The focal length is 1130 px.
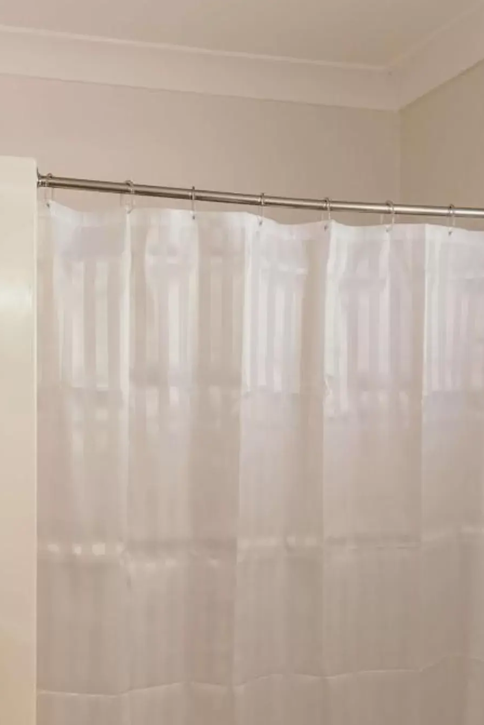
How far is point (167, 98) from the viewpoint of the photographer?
2.95m

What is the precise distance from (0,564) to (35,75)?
1430 mm

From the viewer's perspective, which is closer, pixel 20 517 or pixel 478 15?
pixel 20 517

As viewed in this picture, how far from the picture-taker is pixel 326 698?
207 cm

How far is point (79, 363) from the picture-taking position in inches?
76.2

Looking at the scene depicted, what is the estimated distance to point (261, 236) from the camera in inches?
81.3

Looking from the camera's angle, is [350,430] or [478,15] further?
[478,15]

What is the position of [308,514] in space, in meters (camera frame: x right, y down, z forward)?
(0.12, 0.28, 2.08)

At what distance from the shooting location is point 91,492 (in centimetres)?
193

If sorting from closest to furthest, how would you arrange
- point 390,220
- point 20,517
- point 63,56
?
1. point 20,517
2. point 390,220
3. point 63,56

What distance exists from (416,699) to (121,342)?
886 millimetres

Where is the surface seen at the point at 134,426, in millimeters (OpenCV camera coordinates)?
(-189, 113, 1968)

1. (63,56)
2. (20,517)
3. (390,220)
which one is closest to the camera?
(20,517)

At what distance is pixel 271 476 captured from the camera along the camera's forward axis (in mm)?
2059

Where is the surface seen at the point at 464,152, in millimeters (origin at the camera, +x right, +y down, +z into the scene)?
(532, -499, 2803)

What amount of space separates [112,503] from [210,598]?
10.2 inches

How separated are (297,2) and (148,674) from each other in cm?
152

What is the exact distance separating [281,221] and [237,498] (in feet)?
4.04

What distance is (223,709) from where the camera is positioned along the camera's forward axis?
2006 mm

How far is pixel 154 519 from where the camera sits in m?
1.97

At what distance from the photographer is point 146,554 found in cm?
197

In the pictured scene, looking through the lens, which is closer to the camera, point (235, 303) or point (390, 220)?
point (235, 303)

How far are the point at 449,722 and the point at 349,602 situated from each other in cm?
33
